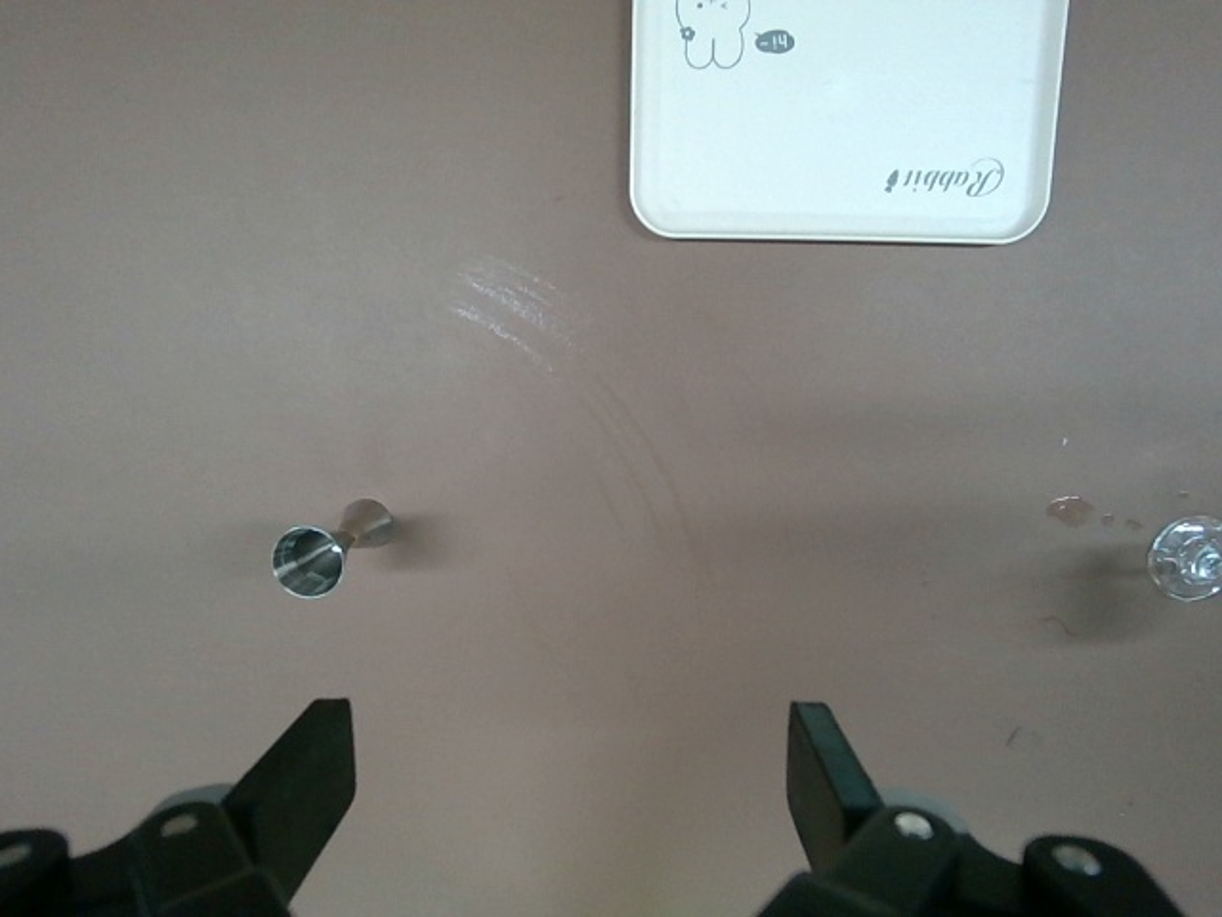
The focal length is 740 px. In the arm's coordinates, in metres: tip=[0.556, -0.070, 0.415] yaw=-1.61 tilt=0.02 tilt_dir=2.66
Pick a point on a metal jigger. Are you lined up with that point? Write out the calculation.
Metal jigger: pixel (312, 554)
Spot straight below the gripper: (609, 487)
Offset right in the picture: about -0.192 m
Offset up in the picture: about -0.027 m
Picture right, in the arm's axes = (cos(yaw), sin(yaw)) = (cos(-1.61), sin(-1.61)) = (-0.039, -0.999)
Picture up, in the arm's axes = (-sin(yaw), cos(yaw)) = (0.999, -0.039)
Move = offset right * picture right + offset up * picture up = -0.192 * (-0.039, -0.999) + (-0.027) * (0.999, -0.039) = (-0.019, 0.193) m
Target = tip + move = (0.556, -0.070) + (-0.019, 0.193) = (0.537, 0.123) m
Distance to move = sqrt((-0.019)^2 + 0.193^2) = 0.194 m
Lined up (within 0.02 m)? 0.194 >= 0.02, so no
